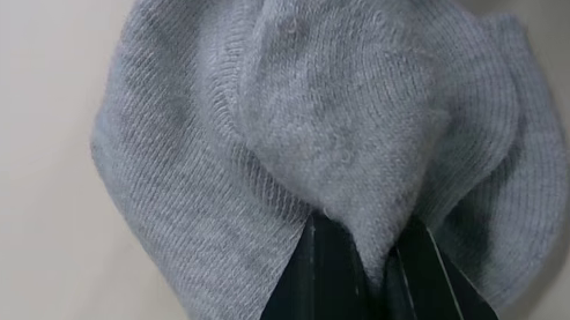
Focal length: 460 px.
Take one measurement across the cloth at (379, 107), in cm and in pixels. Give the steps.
Real span ≈ 9.9 cm
Opposite edges: (118, 207), (530, 51)
Span in pixels = √((530 - 118)² + (207 - 51)²) = 441 px
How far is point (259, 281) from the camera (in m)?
0.096
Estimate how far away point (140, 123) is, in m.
0.101
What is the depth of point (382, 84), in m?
0.075
